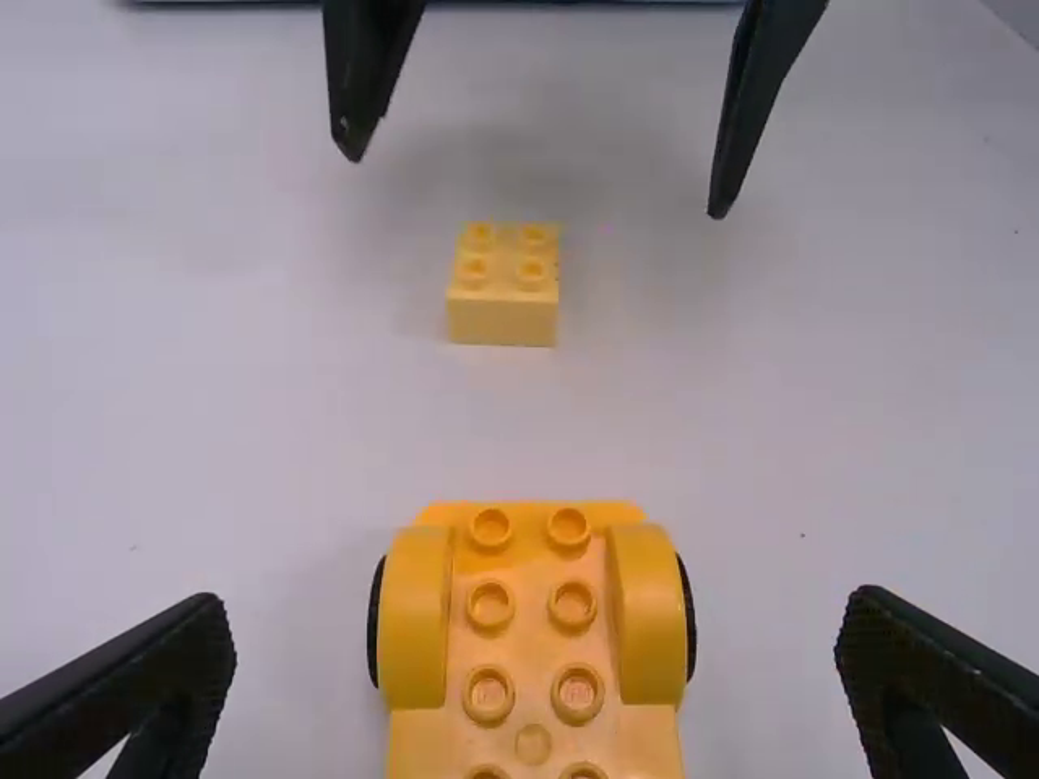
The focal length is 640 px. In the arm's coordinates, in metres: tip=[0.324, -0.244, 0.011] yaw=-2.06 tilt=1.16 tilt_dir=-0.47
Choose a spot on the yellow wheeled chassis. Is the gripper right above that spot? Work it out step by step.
Yellow wheeled chassis: at (536, 698)
Spot straight below the gripper: (544, 678)
Error right in the image ≈ -0.002 m
Error up in the image ≈ -0.003 m
Image right, in the arm's axes = (cos(yaw), sin(yaw)) = (cos(-2.06), sin(-2.06)) = (-0.470, -0.883)
Image up, in the arm's axes = (-sin(yaw), cos(yaw)) = (0.883, -0.470)
Move = error right · image right + error up · image up = -0.002 · (-0.470, -0.883) + (-0.003) · (0.883, -0.470) = (-0.002, 0.003) m
New position = tip + move = (0.324, -0.244) + (-0.002, 0.003) = (0.322, -0.241) m
Length of the move = √((-0.002)² + 0.003²) = 0.004 m
Lined up (within 0.02 m)? 0.004 < 0.02, so yes
